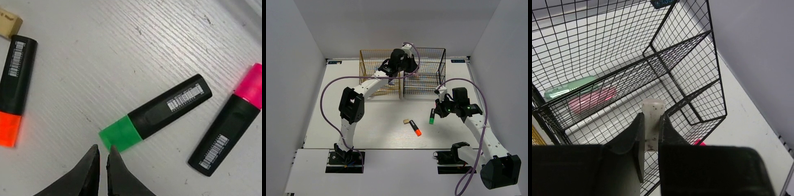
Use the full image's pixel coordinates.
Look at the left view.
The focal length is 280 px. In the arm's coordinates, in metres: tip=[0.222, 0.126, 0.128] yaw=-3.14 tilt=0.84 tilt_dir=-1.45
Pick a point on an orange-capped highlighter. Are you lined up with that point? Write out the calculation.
Orange-capped highlighter: at (11, 91)
Going straight down, the gripper lands at: (123, 132)
Gap right in the picture ~ -0.105 m
Gap up in the picture ~ 0.037 m
Picture right, in the arm's axes = (cos(yaw), sin(yaw)) = (cos(-3.14), sin(-3.14)) = (-1.000, -0.002)
Picture up, in the arm's axes = (-sin(yaw), cos(yaw)) = (0.002, -1.000)
Move = gap right * picture right + gap up * picture up = -0.105 * (-1.000, -0.002) + 0.037 * (0.002, -1.000) = (0.105, -0.037) m
Goal = tip + move = (0.222, 0.126) + (0.105, -0.037) = (0.327, 0.089) m
Distance to move = sqrt(0.105**2 + (-0.037)**2) = 0.111 m
Lined up (within 0.02 m)? 0.111 >= 0.02, so no
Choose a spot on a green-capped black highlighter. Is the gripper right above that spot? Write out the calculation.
Green-capped black highlighter: at (159, 114)
Going straight down, the gripper lands at: (123, 132)
Gap right in the picture ~ 0.031 m
Gap up in the picture ~ 0.018 m
Picture right, in the arm's axes = (cos(yaw), sin(yaw)) = (cos(-3.14), sin(-3.14)) = (-1.000, -0.002)
Picture up, in the arm's axes = (-sin(yaw), cos(yaw)) = (0.002, -1.000)
Move = gap right * picture right + gap up * picture up = 0.031 * (-1.000, -0.002) + 0.018 * (0.002, -1.000) = (-0.031, -0.018) m
Goal = tip + move = (0.222, 0.126) + (-0.031, -0.018) = (0.191, 0.108) m
Distance to move = sqrt((-0.031)**2 + (-0.018)**2) = 0.036 m
Lined up (within 0.02 m)? 0.036 >= 0.02, so no
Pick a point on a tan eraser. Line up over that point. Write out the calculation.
Tan eraser: at (1, 19)
Going straight down, the gripper lands at: (123, 132)
Gap right in the picture ~ -0.115 m
Gap up in the picture ~ 0.104 m
Picture right, in the arm's axes = (cos(yaw), sin(yaw)) = (cos(-3.14), sin(-3.14)) = (-1.000, -0.002)
Picture up, in the arm's axes = (-sin(yaw), cos(yaw)) = (0.002, -1.000)
Move = gap right * picture right + gap up * picture up = -0.115 * (-1.000, -0.002) + 0.104 * (0.002, -1.000) = (0.115, -0.104) m
Goal = tip + move = (0.222, 0.126) + (0.115, -0.104) = (0.337, 0.022) m
Distance to move = sqrt(0.115**2 + (-0.104)**2) = 0.155 m
Lined up before the move (within 0.02 m)? 0.155 >= 0.02, so no
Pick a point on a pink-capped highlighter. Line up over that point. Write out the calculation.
Pink-capped highlighter: at (236, 119)
Going straight down, the gripper lands at: (123, 132)
Gap right in the picture ~ 0.096 m
Gap up in the picture ~ 0.014 m
Picture right, in the arm's axes = (cos(yaw), sin(yaw)) = (cos(-3.14), sin(-3.14)) = (-1.000, -0.002)
Picture up, in the arm's axes = (-sin(yaw), cos(yaw)) = (0.002, -1.000)
Move = gap right * picture right + gap up * picture up = 0.096 * (-1.000, -0.002) + 0.014 * (0.002, -1.000) = (-0.096, -0.014) m
Goal = tip + move = (0.222, 0.126) + (-0.096, -0.014) = (0.126, 0.112) m
Distance to move = sqrt((-0.096)**2 + (-0.014)**2) = 0.097 m
Lined up before the move (within 0.02 m)? 0.097 >= 0.02, so no
